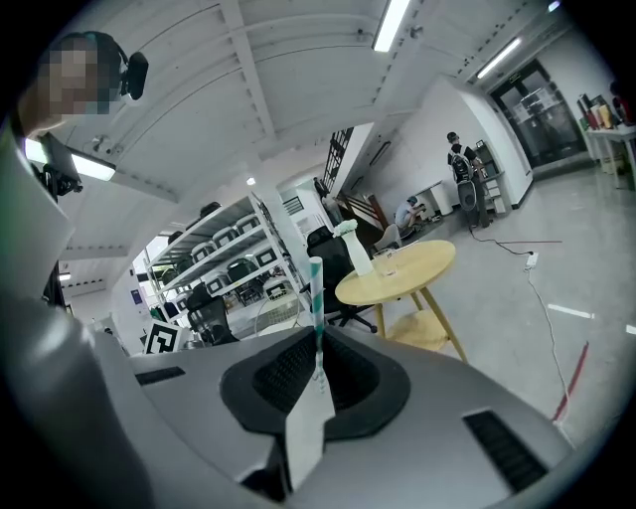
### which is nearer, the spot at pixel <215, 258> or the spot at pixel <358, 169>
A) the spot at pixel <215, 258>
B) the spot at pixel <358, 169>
A

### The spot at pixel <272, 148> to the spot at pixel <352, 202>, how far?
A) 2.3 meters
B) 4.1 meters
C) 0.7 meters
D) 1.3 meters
B

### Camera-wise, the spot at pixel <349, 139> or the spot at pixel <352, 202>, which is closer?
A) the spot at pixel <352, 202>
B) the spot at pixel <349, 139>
B

